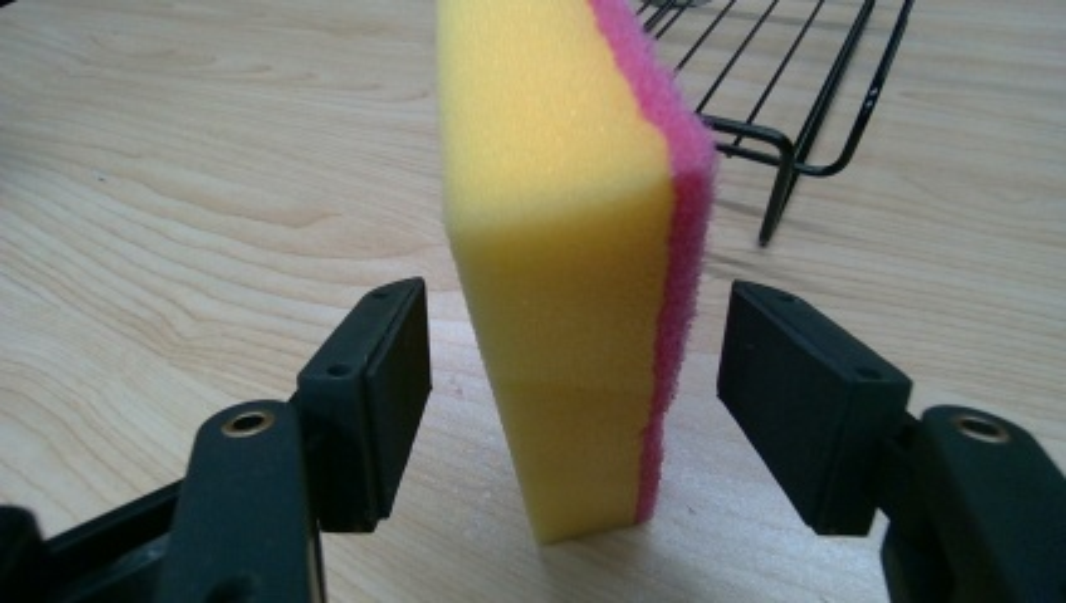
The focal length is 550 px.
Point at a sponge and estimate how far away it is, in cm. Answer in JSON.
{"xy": [579, 157], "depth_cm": 5.9}
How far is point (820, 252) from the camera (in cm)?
18.9
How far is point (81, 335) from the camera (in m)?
0.20
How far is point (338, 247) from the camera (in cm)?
21.9
